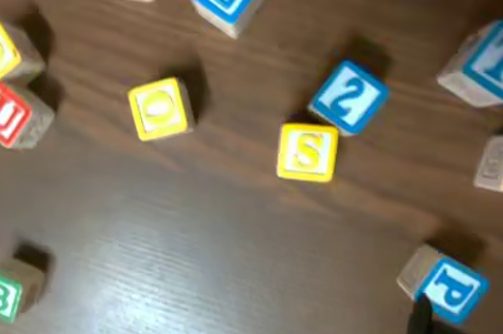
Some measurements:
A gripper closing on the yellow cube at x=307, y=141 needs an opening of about 3.0 centimetres.
